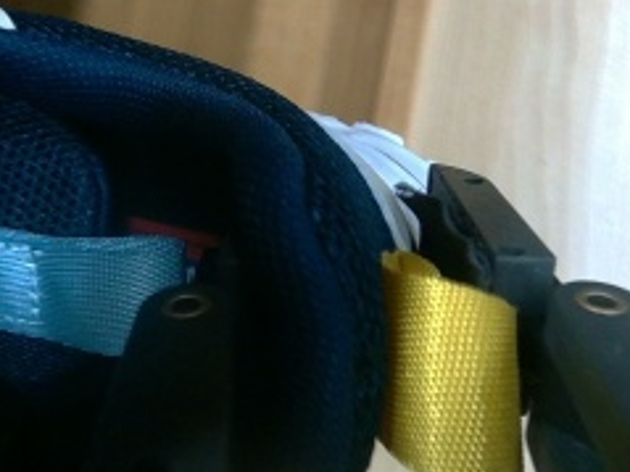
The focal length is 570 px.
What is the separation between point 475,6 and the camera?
33.8 centimetres

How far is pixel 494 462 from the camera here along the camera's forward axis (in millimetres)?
76

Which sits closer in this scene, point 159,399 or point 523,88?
point 159,399

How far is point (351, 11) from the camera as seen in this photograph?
357 mm

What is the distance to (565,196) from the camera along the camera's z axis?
320mm

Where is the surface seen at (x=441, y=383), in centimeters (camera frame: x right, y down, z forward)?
(1.7, 2.0, 7.8)

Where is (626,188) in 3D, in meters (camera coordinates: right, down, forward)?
(0.172, -0.026, 0.312)

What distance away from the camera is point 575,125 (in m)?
0.320

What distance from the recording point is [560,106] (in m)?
0.323

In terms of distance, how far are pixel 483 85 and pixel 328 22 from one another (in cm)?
10.6

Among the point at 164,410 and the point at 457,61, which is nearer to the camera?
the point at 164,410

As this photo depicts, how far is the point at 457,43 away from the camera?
33.9 centimetres

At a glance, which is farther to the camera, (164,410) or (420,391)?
(420,391)

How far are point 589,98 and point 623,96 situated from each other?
18mm

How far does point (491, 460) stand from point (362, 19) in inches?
12.76

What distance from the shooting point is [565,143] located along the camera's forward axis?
0.321 m

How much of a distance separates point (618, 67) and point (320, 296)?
12.16 inches

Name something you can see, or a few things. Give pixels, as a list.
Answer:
- shoe (162, 151)
